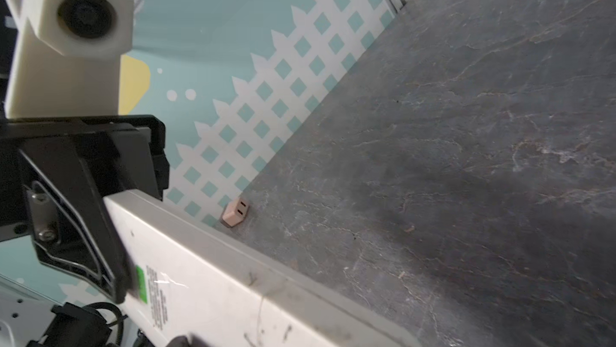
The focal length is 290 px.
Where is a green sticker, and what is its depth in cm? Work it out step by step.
Position in the image: (140, 272)
Edges: (140, 267), (143, 302)
Span in pixels = √((143 − 140)² + (302 − 267)²) = 35 px
True span ≈ 1.4 cm
Depth = focal length × true span / span in pixels = 290 × 1.4 / 35 = 11.6 cm
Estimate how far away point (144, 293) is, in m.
0.114
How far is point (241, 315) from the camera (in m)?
0.074
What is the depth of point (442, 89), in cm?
32.5
